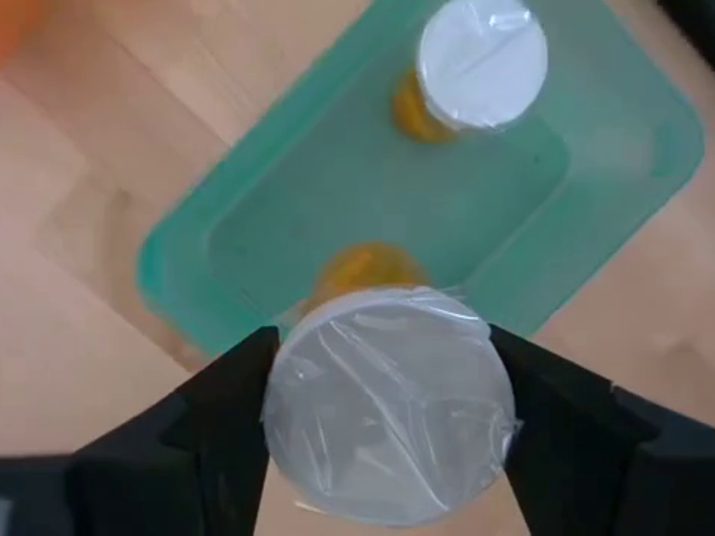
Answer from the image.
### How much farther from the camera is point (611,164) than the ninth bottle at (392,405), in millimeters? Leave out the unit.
170

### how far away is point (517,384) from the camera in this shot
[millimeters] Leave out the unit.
86

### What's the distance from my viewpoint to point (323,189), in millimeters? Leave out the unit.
236

